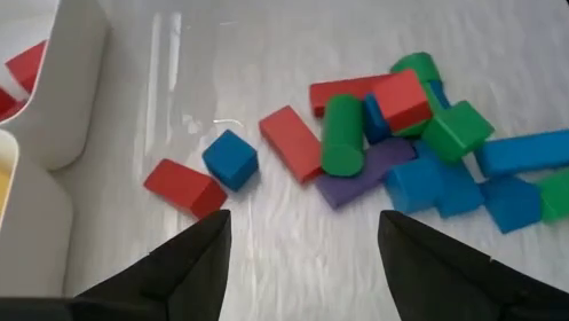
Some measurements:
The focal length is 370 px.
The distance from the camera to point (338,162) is 26 cm.
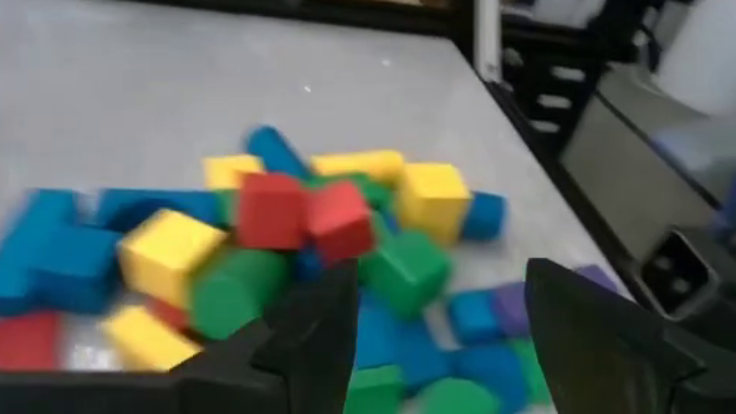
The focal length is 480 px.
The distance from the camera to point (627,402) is 6 cm.
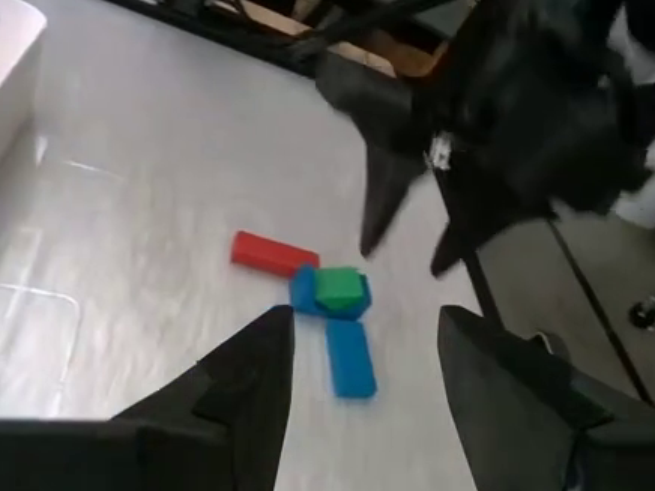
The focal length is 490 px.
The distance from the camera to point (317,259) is 42 cm.
